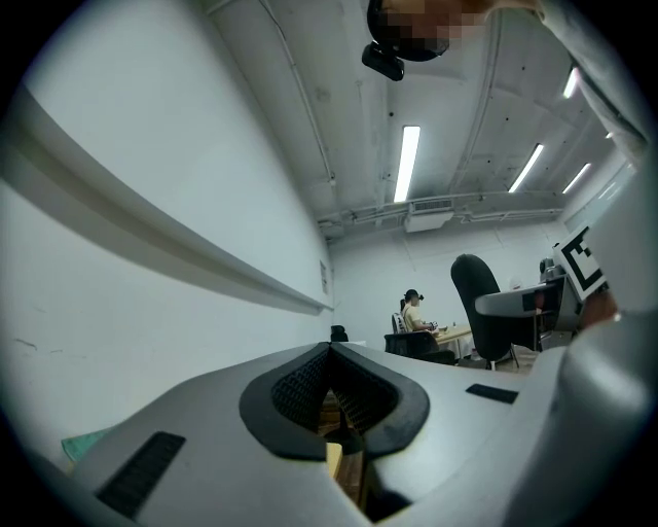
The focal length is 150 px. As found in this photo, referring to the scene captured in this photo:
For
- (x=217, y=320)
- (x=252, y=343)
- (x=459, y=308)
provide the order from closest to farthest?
(x=217, y=320)
(x=252, y=343)
(x=459, y=308)

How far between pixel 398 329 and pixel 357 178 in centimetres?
239.4

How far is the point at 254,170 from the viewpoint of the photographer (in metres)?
0.990

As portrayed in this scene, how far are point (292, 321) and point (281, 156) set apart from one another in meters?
1.869

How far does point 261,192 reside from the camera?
1.065 metres

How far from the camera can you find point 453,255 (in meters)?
2.886

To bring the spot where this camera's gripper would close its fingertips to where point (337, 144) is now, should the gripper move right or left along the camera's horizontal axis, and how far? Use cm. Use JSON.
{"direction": "right", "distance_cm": 12.2}

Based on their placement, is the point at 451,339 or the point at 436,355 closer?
the point at 436,355

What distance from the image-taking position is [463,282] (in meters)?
0.171

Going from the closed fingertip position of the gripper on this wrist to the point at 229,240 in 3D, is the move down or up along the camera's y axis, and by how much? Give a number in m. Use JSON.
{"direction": "up", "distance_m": 0.178}

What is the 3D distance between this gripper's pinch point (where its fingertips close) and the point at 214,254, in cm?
80.7

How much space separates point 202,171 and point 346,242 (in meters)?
3.221

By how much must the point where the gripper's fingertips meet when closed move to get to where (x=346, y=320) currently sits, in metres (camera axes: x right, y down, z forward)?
(0.359, 1.031, 2.812)

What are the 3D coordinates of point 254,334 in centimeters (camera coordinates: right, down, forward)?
(-50.2, 46.9, 95.1)

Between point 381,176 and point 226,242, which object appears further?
point 381,176

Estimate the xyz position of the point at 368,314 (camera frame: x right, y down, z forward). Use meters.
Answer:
(0.783, 0.957, 2.884)

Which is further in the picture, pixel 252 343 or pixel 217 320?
pixel 252 343

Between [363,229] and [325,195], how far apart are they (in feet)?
5.092

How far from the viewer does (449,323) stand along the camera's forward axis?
96.64 inches

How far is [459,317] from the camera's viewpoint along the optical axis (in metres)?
2.442

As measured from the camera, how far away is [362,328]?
9.208 feet

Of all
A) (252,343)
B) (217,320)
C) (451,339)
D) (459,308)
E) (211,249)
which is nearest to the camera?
(211,249)

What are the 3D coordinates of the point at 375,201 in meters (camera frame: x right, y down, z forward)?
(0.929, -1.252, 2.837)

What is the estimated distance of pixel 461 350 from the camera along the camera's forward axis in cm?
215.4

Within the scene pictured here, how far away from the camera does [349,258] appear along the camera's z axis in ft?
11.207

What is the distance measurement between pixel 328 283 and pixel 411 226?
2.092 meters

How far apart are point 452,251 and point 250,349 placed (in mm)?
3968
